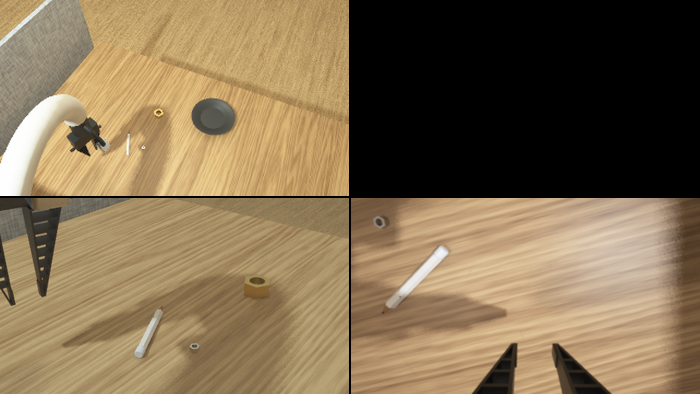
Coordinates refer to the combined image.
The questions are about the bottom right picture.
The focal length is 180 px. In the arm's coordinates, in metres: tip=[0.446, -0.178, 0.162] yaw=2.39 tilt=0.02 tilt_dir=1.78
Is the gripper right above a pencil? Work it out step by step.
Pencil: at (415, 278)
Going straight down, the gripper lands at: (529, 312)
Error right in the image ≈ -0.114 m
Error up in the image ≈ 0.039 m
Image right, in the arm's axes = (cos(yaw), sin(yaw)) = (cos(2.39), sin(2.39)) = (-0.731, 0.683)
Image up, in the arm's axes = (-sin(yaw), cos(yaw)) = (-0.683, -0.731)
Move = error right × image right + error up × image up = -0.114 × (-0.731, 0.683) + 0.039 × (-0.683, -0.731) = (0.057, -0.106) m
Goal = tip + move = (0.446, -0.178) + (0.057, -0.106) = (0.503, -0.284) m
Length of the move = √(0.057² + (-0.106)²) = 0.120 m
Lined up (within 0.02 m)? 0.120 ≥ 0.02, so no
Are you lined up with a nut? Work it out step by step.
Nut: at (378, 223)
Going straight down, the gripper lands at: (529, 312)
Error right in the image ≈ -0.145 m
Error up in the image ≈ 0.089 m
Image right, in the arm's axes = (cos(yaw), sin(yaw)) = (cos(2.39), sin(2.39)) = (-0.731, 0.683)
Image up, in the arm's axes = (-sin(yaw), cos(yaw)) = (-0.683, -0.731)
Move = error right × image right + error up × image up = -0.145 × (-0.731, 0.683) + 0.089 × (-0.683, -0.731) = (0.045, -0.164) m
Goal = tip + move = (0.446, -0.178) + (0.045, -0.164) = (0.491, -0.342) m
Length of the move = √(0.045² + (-0.164)²) = 0.170 m
Lined up (within 0.02 m)? 0.170 ≥ 0.02, so no
